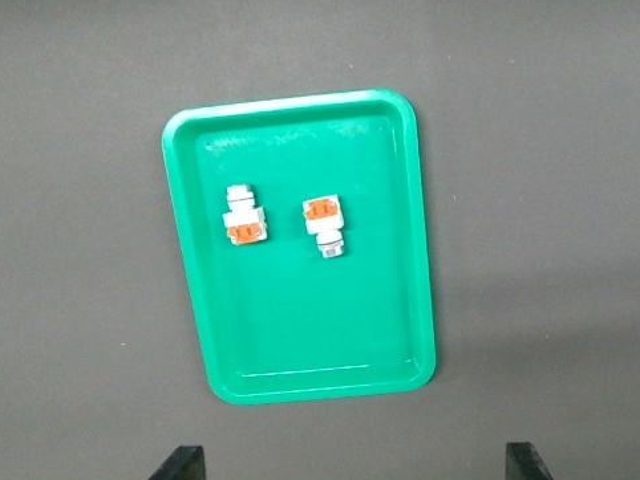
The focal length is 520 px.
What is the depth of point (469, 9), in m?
0.522
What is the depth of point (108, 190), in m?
0.570
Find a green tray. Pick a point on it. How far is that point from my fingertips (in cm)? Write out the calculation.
Where the fingertips would meet: at (358, 478), depth ≈ 16.4 cm
Green tray: at (307, 345), depth ≈ 61.1 cm
Ahead = object depth − fingertip depth = 61.1 − 16.4 = 44.7 cm
Right of the fingertips ≈ -8.8 cm
Down from the fingertips ≈ 1.0 cm
Straight-line distance = √(ahead² + right² + down²) = √(44.7² + (-8.8)² + 1.0²) = 45.6 cm
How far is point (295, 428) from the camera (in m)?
0.638
